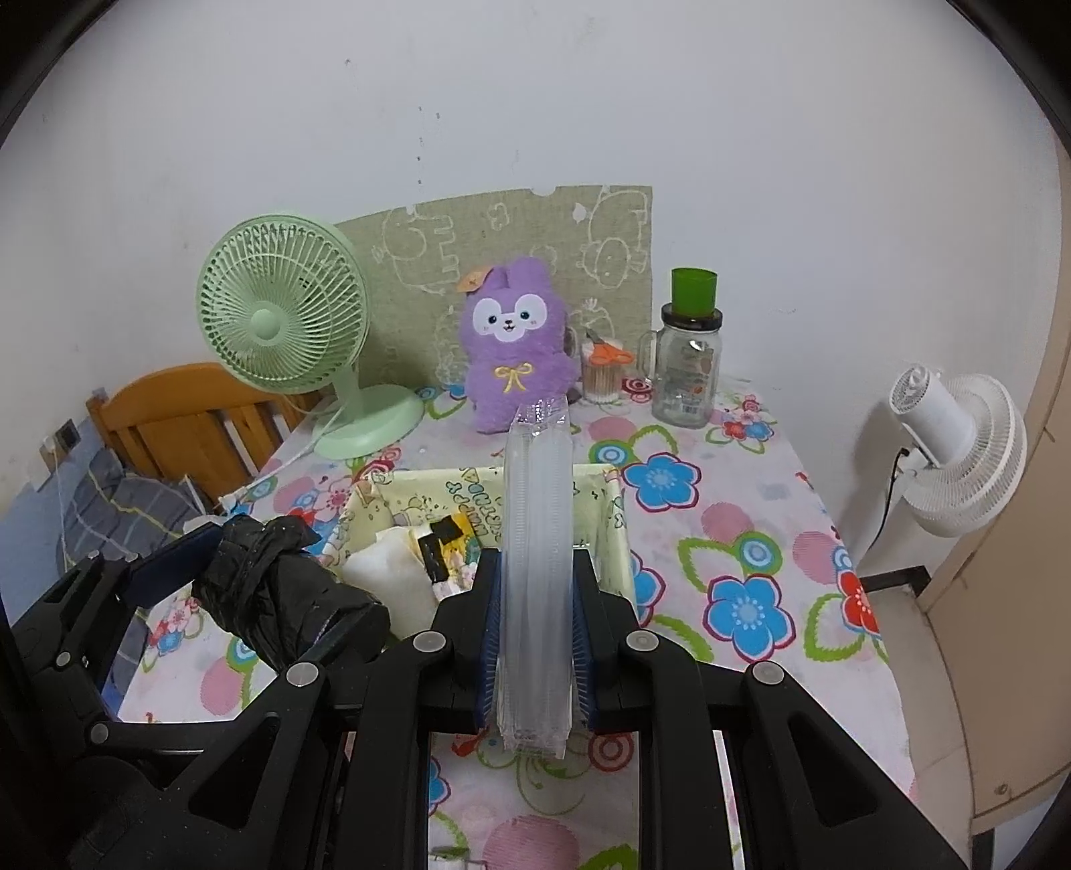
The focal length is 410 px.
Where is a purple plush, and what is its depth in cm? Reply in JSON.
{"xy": [511, 330], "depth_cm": 47.0}
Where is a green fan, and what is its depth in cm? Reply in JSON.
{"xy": [280, 288], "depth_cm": 32.9}
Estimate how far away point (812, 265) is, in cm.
45.1
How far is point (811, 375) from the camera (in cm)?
55.5
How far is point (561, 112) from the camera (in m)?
0.38
